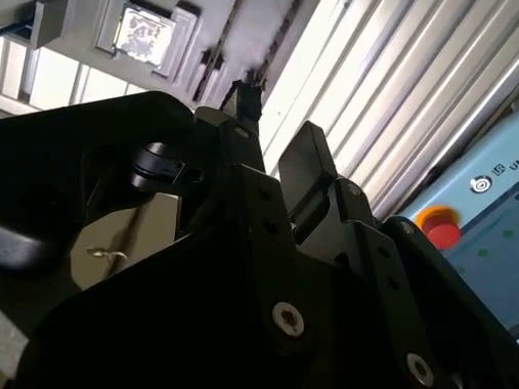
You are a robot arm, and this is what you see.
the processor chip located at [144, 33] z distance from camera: 28.5 centimeters
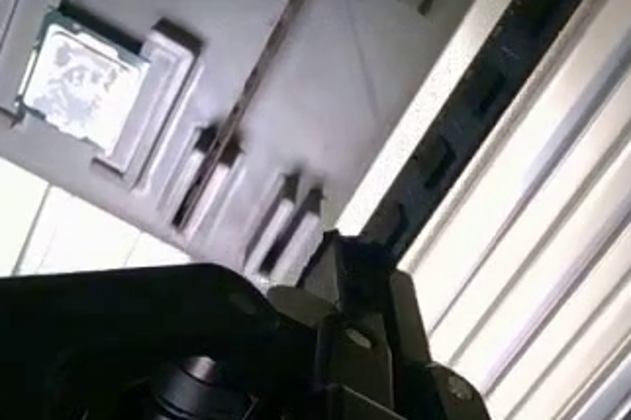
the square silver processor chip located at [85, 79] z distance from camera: 26.7 centimeters
